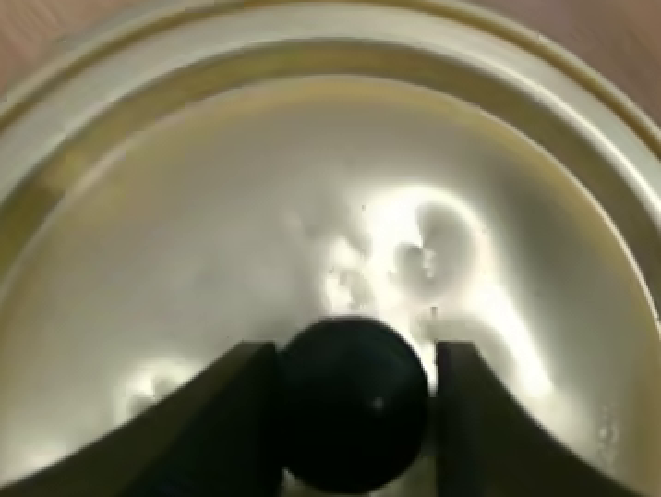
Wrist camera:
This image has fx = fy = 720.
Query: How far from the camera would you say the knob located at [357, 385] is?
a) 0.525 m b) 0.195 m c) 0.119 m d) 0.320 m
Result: c
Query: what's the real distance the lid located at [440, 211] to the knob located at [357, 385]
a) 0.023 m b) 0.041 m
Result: b
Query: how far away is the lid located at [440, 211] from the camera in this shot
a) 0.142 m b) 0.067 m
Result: a
